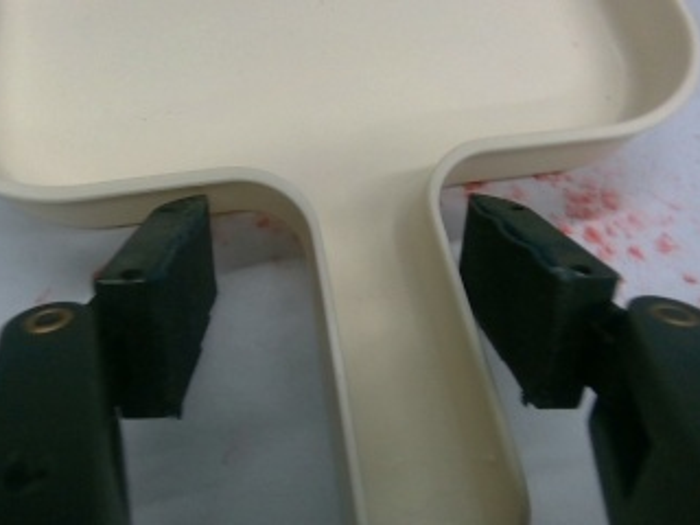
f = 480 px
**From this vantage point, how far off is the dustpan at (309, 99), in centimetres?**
I'd say 12.4cm.

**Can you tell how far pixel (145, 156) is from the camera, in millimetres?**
Looks like 114mm.

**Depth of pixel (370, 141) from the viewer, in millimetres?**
Looks like 120mm.

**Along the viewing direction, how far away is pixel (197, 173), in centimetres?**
Roughly 8.9cm.

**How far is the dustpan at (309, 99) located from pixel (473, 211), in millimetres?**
I get 56mm.

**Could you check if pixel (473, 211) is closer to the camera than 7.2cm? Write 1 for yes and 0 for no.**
0

